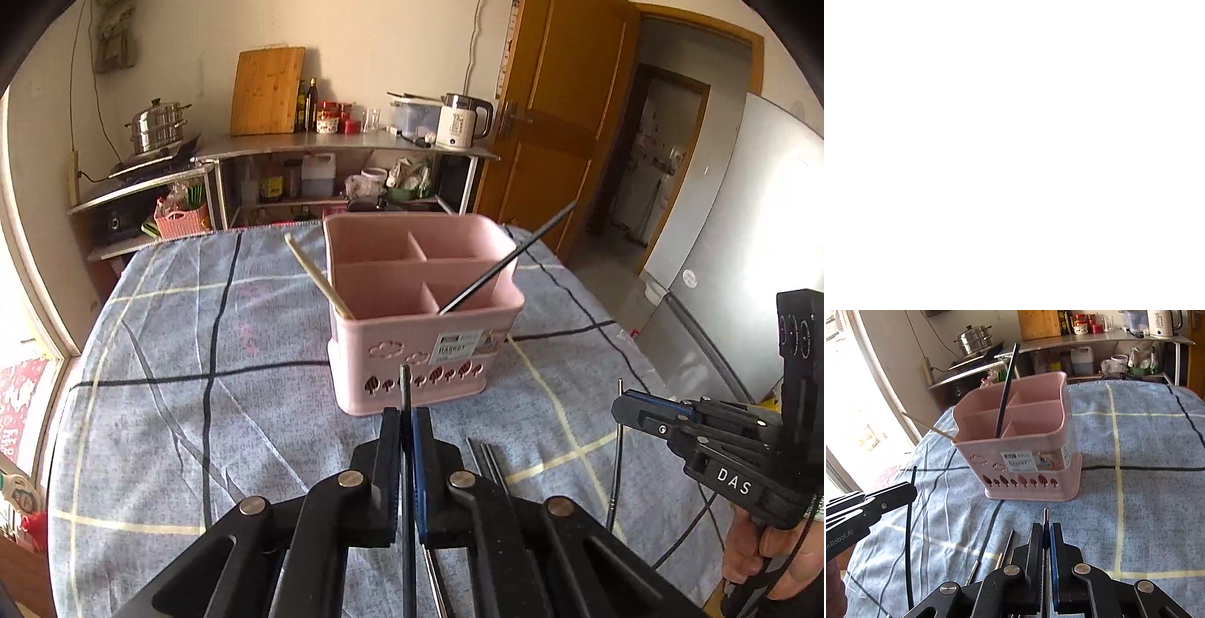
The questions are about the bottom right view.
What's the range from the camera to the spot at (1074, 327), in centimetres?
I'd estimate 115.1 centimetres.
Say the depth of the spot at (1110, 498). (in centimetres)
Close to 23.8 centimetres.
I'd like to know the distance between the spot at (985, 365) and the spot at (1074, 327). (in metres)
About 0.675 metres.
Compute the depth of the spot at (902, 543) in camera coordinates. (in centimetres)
Maybe 31.0 centimetres.
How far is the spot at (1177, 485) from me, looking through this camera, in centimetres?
20.6 centimetres or so.
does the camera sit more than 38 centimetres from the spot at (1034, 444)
No.
